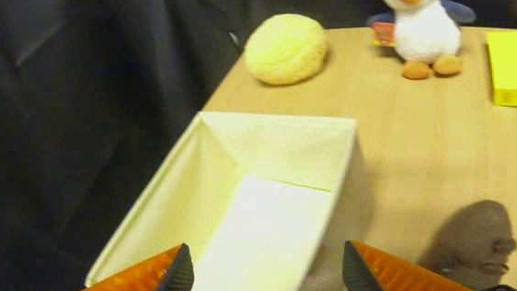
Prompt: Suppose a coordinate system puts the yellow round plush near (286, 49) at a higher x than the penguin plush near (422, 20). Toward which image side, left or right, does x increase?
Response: Left

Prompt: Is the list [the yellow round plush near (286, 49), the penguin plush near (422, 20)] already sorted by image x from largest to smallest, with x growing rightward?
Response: No

